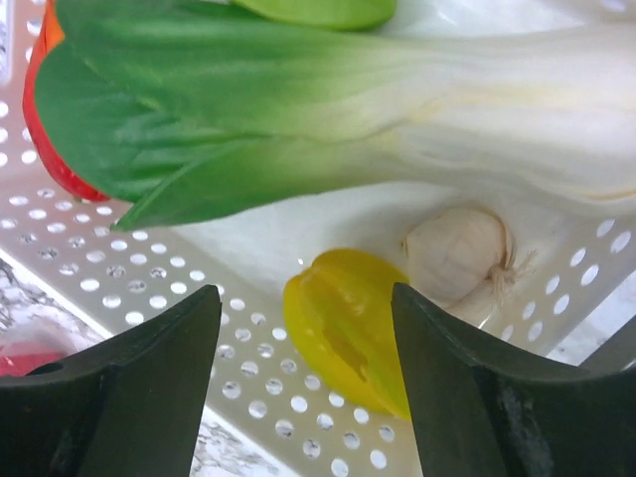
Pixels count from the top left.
Input: At what distance from the camera does the spot at pixel (235, 135) appear? No need to be exact. Tell me briefly.
Output: Maybe 0.13 meters.
Input: For the log: distance between the spot at pixel (178, 76) and the spot at pixel (235, 135)? No need to be exact. Tell me briefly.
Output: The distance is about 0.03 meters.
Input: i need the depth for the spot at pixel (252, 97)
No need to be exact. Tell me briefly.
Output: I'd estimate 0.13 meters.
Input: I'd like the distance from the camera to the spot at pixel (198, 346). No need to be exact. Tell me briefly.
Output: 0.12 meters, roughly.
Input: So how far away from us is the spot at pixel (178, 76) in this picture? No need to be exact. Tell me briefly.
Output: 0.13 meters, roughly.
